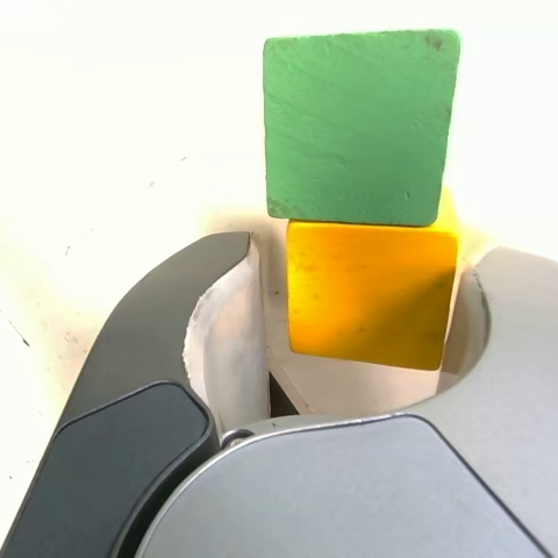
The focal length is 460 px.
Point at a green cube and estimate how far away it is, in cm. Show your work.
Position in the image: (357, 105)
Endpoints: (362, 34), (362, 222)
Size in the image = 222 − 34 = 188 px
Real size ≈ 3.9 cm
Depth = focal length × real size ÷ size in the image = 460 × 3.9 ÷ 188 = 9.5 cm
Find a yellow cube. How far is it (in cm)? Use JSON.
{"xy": [370, 285], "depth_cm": 11.2}
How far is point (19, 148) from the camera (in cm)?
17.3
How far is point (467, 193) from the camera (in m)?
0.134
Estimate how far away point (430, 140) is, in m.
0.095
